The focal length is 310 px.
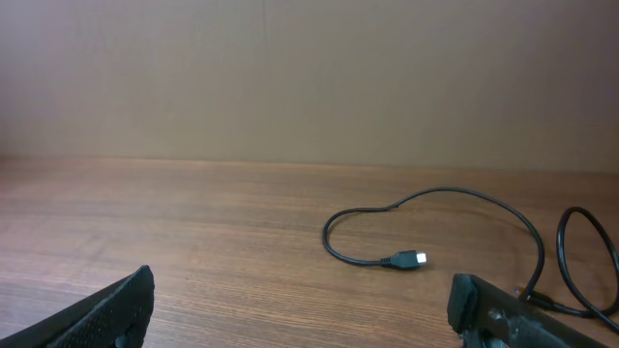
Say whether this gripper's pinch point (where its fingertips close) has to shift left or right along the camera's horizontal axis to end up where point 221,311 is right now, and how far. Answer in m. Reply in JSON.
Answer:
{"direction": "left", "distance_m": 0.087}

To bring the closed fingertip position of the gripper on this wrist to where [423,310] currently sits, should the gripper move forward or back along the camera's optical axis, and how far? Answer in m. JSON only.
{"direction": "forward", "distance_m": 0.209}

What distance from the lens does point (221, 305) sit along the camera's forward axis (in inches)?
12.78

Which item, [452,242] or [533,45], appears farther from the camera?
[533,45]

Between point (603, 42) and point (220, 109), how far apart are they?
64.5 cm

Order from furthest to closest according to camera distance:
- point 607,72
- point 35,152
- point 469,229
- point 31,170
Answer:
point 35,152, point 31,170, point 607,72, point 469,229

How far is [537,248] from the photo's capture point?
0.372 meters

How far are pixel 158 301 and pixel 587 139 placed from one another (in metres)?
0.689

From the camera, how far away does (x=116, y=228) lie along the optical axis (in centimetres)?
46.7

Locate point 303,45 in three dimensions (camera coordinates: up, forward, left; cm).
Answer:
(22.5, 55.2, 0.6)

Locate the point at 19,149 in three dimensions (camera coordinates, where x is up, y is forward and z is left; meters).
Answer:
(0.061, 0.798, 0.737)

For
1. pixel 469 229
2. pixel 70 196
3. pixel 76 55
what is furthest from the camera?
pixel 76 55

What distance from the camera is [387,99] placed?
56.2 cm

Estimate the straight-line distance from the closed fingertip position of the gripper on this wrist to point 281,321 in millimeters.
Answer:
236

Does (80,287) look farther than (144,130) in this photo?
No

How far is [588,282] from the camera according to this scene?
322 mm

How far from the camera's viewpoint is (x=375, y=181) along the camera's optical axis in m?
0.553

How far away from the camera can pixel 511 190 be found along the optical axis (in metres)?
0.498

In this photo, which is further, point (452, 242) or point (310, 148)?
point (310, 148)

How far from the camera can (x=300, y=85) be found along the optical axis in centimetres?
58.3

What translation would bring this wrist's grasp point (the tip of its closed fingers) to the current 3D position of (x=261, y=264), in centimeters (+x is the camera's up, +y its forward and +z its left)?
(-7.5, 28.3, 5.4)

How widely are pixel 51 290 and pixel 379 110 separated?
54.1 centimetres

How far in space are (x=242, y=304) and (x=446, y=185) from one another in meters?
0.382

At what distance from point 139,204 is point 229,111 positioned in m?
0.244

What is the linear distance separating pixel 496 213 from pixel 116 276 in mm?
508

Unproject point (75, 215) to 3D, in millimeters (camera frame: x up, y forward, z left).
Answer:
(-69, 510, 378)

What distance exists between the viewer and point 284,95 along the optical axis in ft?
1.961
